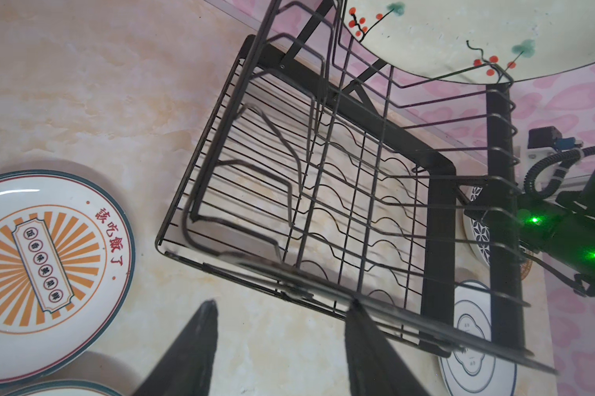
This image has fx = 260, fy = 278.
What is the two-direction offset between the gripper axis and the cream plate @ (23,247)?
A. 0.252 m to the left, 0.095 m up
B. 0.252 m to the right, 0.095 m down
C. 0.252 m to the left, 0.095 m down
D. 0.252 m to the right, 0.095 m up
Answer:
C. 0.252 m to the left, 0.095 m down
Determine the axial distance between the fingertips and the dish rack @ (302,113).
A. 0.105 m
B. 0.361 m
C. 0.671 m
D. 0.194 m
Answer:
B. 0.361 m
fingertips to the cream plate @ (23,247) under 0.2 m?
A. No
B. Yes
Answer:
A. No
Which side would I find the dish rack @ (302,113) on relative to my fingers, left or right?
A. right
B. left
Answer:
A. right
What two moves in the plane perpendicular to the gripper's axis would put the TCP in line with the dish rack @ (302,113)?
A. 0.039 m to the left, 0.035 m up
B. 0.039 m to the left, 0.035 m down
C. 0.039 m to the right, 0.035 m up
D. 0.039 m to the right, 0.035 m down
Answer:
D. 0.039 m to the right, 0.035 m down
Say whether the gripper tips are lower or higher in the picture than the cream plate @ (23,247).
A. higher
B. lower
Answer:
B. lower
